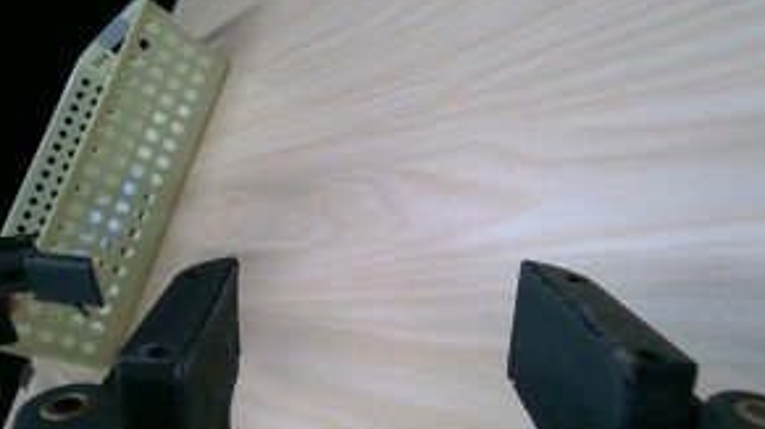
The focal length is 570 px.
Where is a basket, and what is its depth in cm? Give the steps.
Position in the image: (119, 167)
Opposite edges: (36, 357), (167, 12)
Span in pixels = √((167 − 36)² + (357 − 12)²) = 369 px
Physical span ≈ 27.2 cm
Depth = focal length × physical span ÷ span in pixels = 570 × 27.2 ÷ 369 = 42.0 cm
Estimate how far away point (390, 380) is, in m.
0.21
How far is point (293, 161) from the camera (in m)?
0.33
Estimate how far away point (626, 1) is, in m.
0.19
